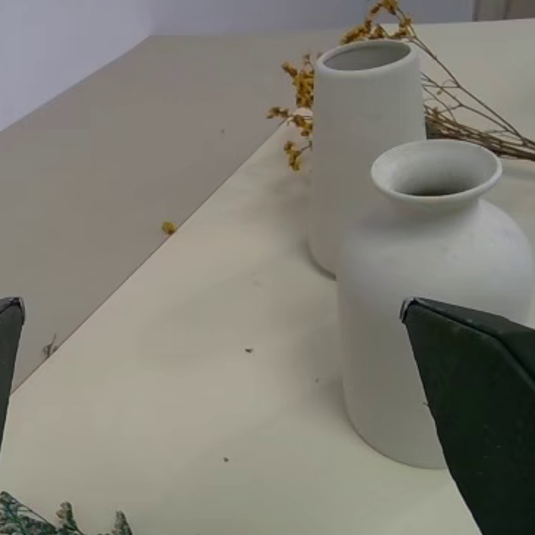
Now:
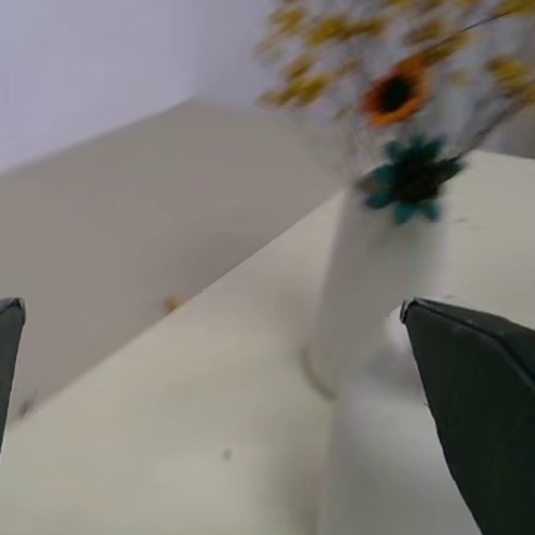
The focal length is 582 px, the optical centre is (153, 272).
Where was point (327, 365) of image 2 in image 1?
[328, 247]
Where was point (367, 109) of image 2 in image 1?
moved
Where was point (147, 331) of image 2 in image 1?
[150, 258]
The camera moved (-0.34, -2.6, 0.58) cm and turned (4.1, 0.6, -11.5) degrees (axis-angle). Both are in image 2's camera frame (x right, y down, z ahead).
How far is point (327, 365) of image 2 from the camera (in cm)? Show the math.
Same point in image 1: (328, 247)
Lens distortion: small
Without the rotation = (328, 247) rotated by (-4.1, -0.6, 11.5) degrees = (319, 323)
Parallax in y = 323 - 365 = -42 px
Pixels from centre = 323 - 272 = 51 px
Depth = (focal length * move down - pixels from centre * move ahead) / parallax = (582 * (-2.6) - 51 * 0.58) / (-42) = (-1513.2 - 29.58) / (-42) = -1542.78 / (-42) = 36.7 cm
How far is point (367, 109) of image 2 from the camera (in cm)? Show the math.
Same point in image 1: it moved, so can't triangulate
Depth ~ 26.3 cm
